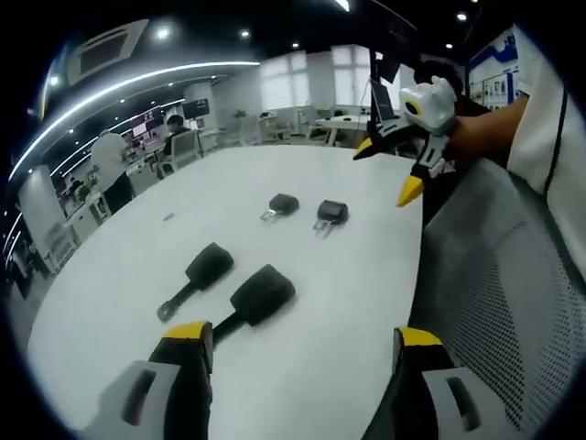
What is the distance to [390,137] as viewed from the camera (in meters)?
0.251

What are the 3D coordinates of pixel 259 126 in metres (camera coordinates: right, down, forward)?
(-0.994, -2.546, 4.088)

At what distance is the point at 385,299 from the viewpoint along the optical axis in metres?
0.230

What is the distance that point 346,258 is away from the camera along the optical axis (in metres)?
0.295

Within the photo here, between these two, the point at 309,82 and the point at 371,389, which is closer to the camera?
the point at 371,389

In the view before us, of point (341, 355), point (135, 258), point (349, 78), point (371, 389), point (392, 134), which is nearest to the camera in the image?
point (371, 389)

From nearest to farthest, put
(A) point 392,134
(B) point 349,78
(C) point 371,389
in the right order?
(C) point 371,389 < (A) point 392,134 < (B) point 349,78

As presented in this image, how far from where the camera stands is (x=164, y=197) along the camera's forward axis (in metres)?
0.572

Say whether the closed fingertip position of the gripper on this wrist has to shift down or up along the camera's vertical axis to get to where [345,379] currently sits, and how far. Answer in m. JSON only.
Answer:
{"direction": "down", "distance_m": 0.095}

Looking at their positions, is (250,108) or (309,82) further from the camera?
(250,108)

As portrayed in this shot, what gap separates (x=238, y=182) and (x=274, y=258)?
1.211 feet

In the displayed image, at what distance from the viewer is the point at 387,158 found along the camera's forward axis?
685mm

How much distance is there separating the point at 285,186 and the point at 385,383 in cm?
48.7

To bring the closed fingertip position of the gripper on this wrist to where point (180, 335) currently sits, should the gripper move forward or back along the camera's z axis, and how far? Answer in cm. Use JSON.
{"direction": "back", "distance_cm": 3.8}

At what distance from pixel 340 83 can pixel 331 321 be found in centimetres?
485.0

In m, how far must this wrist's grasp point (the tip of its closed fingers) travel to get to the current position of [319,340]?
0.106

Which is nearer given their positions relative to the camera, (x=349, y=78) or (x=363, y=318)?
(x=363, y=318)

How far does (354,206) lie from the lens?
1.347ft

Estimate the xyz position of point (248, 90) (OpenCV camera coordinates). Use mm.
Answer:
(-1414, -3851, 4059)

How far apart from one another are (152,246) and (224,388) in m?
0.352

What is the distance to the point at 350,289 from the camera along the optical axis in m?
0.250

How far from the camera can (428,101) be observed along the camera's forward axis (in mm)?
166

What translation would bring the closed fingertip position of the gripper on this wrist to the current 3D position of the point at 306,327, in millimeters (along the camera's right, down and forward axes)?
(3, 54, 97)

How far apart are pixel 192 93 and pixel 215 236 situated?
644.2cm

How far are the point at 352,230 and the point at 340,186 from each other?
188mm

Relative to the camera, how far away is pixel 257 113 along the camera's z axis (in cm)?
431.6

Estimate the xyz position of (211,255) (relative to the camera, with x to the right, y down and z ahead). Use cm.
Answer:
(-14.3, 3.5, 28.4)
